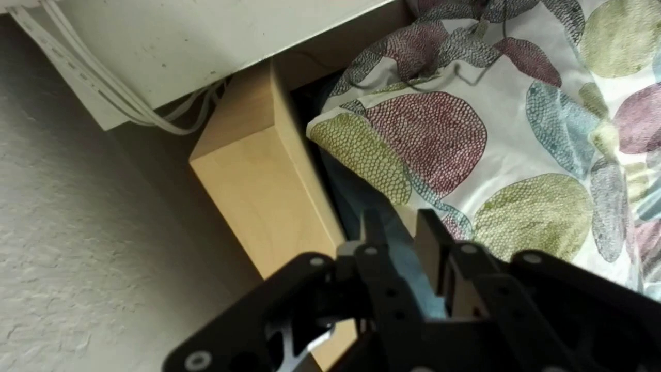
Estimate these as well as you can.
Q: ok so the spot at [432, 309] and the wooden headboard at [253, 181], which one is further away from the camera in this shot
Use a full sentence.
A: Of the pair the spot at [432, 309] and the wooden headboard at [253, 181], the one farther out is the spot at [432, 309].
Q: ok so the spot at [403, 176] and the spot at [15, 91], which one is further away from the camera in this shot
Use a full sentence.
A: Of the pair the spot at [403, 176] and the spot at [15, 91], the one farther out is the spot at [403, 176].
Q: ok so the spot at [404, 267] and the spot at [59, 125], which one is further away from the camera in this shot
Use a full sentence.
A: Of the pair the spot at [404, 267] and the spot at [59, 125], the one farther out is the spot at [404, 267].
